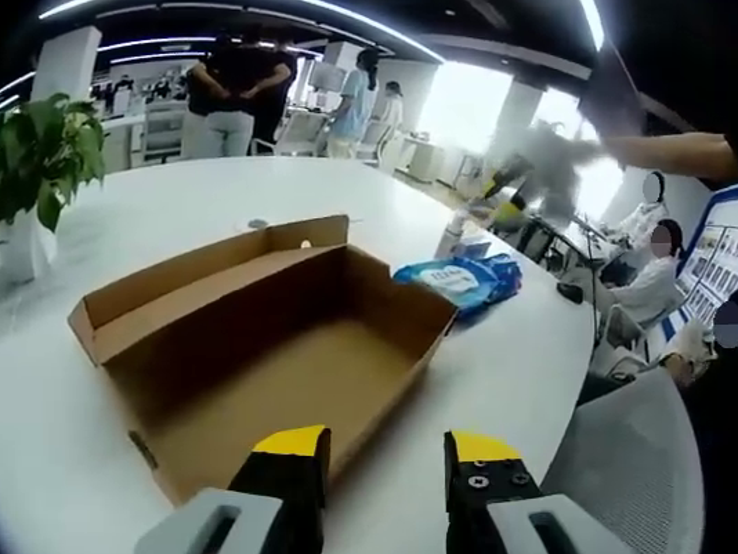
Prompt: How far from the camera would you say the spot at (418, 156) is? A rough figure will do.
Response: 408 centimetres

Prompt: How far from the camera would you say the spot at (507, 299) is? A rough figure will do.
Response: 53 centimetres

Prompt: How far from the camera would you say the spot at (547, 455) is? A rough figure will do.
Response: 24 centimetres

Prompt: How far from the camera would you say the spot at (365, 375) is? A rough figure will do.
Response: 30 centimetres

